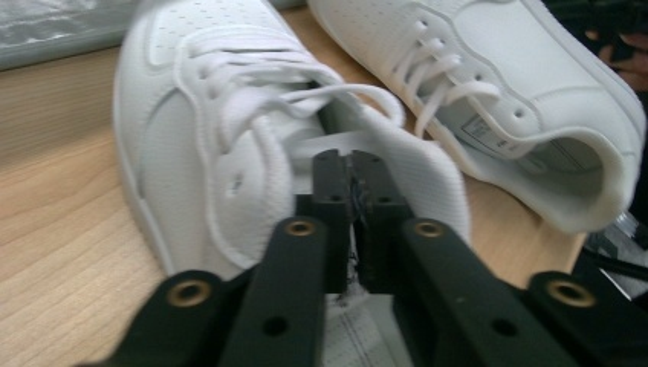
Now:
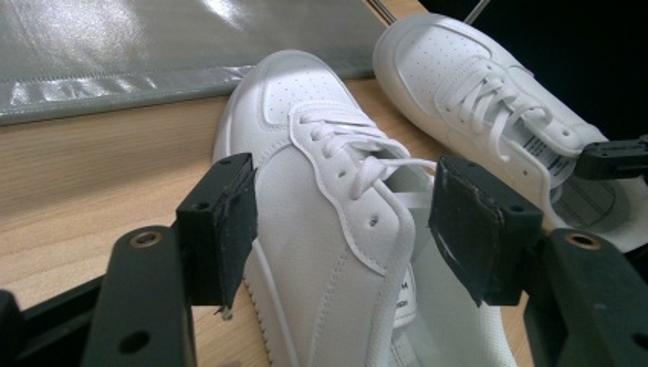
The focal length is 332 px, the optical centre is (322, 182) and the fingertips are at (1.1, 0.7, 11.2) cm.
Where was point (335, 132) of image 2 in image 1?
[231, 62]
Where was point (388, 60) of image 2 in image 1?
out of view
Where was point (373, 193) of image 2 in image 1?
[248, 140]
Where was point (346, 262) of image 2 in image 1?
[212, 252]
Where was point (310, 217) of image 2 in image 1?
[192, 183]
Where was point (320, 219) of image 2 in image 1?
[197, 186]
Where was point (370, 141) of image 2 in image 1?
[286, 69]
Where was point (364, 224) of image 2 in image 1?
[226, 190]
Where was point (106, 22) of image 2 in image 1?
out of view
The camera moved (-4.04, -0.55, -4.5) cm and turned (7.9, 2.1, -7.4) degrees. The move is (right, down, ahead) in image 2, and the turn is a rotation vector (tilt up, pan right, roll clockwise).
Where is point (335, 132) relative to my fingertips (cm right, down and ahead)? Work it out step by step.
In image 1: (231, 62)
Lens distortion: small
Corrected for the turn = (231, 62) rotated by (-7.9, -2.1, 7.4) degrees = (235, 100)
Shift in x = 235 − 335 = -100 px
Pixels from centre = 235 − 322 = -87 px
Depth = (focal length × move right − pixels from centre × move ahead) / shift = (332 × (-4.04) − (-87) × (-4.5)) / (-100) = (-1341.28 − 391.5) / (-100) = -1732.78 / (-100) = 17.3 cm
Right of the camera = (x − centre x) × depth / focal length = (335 − 322) × 17.3 / 332 = 0.7 cm
Down from the camera = (y − centre y) × depth / focal length = (132 − 182) × 17.3 / 332 = -2.6 cm
Offset = (right, down, depth) − fingertips = (0.7, -2.6, 17.3) − (1.1, 0.7, 11.2) = (-0.4, -3.3, 6.1) cm
Between the fingers? no
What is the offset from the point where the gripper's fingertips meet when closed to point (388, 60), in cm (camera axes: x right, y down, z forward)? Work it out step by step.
In image 1: out of view, so can't triangulate
Estimated depth ≈ 30.5 cm
Right of the camera = (x − centre x) × depth / focal length = (388 − 322) × 30.5 / 332 = 6.1 cm
Down from the camera = (y − centre y) × depth / focal length = (60 − 182) × 30.5 / 332 = -11.2 cm
Offset = (right, down, depth) − fingertips = (6.1, -11.2, 30.5) − (1.1, 0.7, 11.2) = (5.0, -11.9, 19.3) cm
Between the fingers? no
